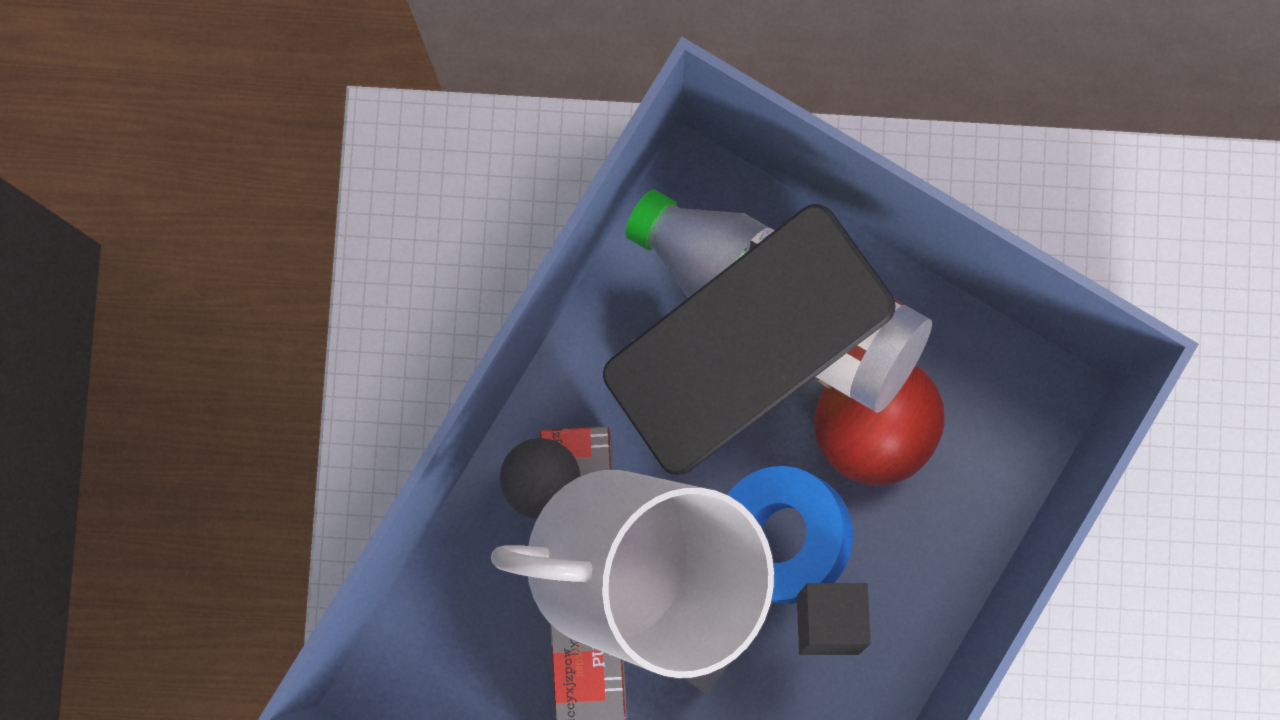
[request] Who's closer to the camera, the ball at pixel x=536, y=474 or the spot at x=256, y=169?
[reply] the ball at pixel x=536, y=474
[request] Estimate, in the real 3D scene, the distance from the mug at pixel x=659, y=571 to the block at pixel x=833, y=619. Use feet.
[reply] 0.3 ft
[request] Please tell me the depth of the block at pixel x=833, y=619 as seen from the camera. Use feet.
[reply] 3.7 ft
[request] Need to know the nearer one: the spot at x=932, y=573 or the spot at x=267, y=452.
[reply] the spot at x=932, y=573
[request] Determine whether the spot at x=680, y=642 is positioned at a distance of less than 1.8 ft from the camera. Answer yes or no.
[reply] no
